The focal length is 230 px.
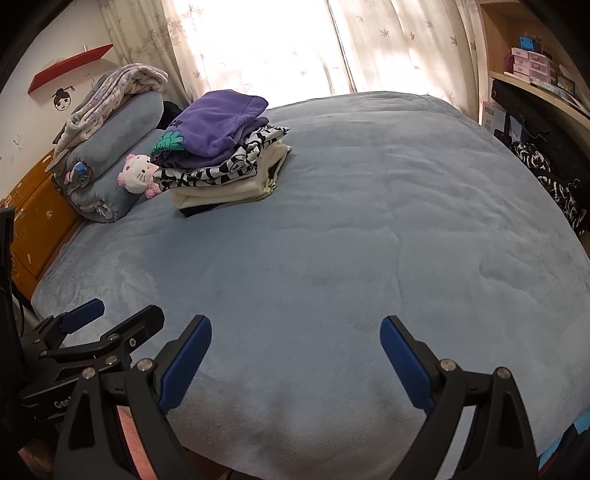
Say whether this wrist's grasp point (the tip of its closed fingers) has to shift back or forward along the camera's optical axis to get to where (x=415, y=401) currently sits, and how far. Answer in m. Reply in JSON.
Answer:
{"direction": "back", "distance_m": 0.061}

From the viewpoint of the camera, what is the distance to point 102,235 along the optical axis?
2.218ft

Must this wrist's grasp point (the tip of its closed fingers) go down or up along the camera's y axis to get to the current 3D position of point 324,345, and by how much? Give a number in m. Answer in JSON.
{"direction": "down", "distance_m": 0.059}

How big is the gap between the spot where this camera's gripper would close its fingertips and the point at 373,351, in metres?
0.12

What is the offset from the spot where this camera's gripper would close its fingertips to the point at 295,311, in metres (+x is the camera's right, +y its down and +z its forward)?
(-0.001, 0.029, 0.124)

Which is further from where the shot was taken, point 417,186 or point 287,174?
point 287,174

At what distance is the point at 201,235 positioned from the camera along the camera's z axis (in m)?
0.42

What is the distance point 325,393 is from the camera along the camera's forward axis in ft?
0.62

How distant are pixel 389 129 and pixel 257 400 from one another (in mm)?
711

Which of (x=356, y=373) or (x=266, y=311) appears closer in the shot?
(x=356, y=373)

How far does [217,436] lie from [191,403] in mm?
54

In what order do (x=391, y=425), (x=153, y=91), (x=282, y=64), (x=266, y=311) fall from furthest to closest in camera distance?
(x=282, y=64) > (x=153, y=91) > (x=266, y=311) > (x=391, y=425)

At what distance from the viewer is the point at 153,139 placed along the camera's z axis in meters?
0.83

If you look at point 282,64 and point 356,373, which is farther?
point 282,64

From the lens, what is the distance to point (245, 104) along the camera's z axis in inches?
19.27

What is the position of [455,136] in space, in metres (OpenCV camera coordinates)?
(0.471, -0.348, 0.478)

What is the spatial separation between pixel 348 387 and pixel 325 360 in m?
0.04

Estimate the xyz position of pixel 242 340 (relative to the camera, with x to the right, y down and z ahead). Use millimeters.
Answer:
(-63, 102, 248)

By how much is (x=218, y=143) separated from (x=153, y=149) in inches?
6.57

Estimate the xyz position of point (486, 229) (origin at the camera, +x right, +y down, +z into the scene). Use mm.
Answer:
(288, -37, 251)

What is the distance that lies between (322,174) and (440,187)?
0.792 ft

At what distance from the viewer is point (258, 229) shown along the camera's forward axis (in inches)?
14.87

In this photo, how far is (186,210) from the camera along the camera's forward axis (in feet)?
1.73

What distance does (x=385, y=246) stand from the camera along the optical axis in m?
0.29

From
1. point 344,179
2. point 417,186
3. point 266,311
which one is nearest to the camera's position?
point 266,311

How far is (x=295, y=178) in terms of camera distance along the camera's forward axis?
0.47m

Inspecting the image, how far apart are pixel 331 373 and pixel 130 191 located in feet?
2.92
